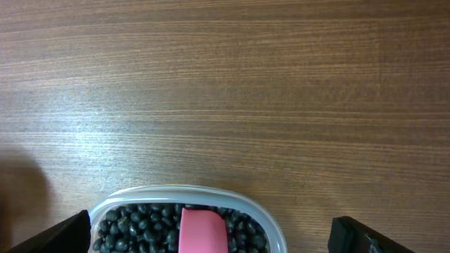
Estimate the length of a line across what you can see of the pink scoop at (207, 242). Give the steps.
True span ≈ 3.6 cm
Opposite edges: (179, 242), (226, 242)
Span in the image = 226 - 179 = 47 px
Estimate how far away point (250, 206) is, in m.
0.177
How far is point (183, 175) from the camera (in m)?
0.264
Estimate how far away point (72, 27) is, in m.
0.312
